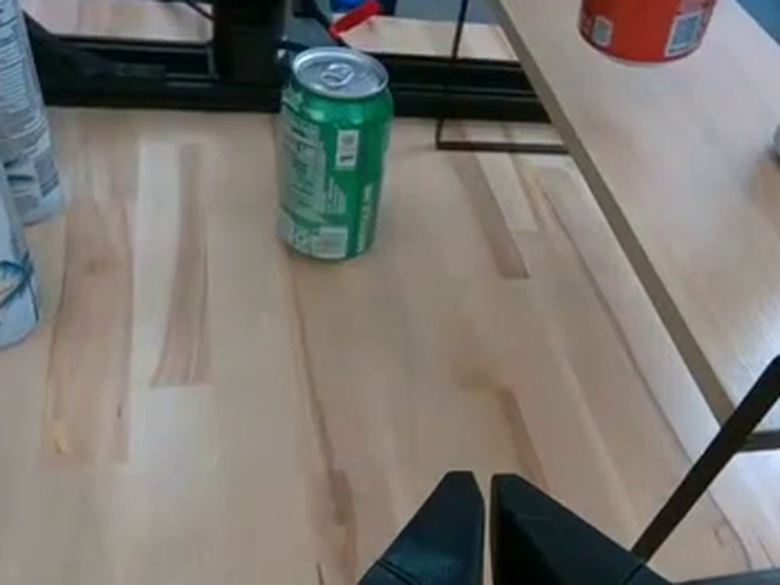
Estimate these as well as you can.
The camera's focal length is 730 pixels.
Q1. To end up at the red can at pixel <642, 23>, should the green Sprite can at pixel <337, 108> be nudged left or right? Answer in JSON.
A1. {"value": "right"}

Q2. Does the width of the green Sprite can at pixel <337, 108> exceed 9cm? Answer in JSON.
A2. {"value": false}

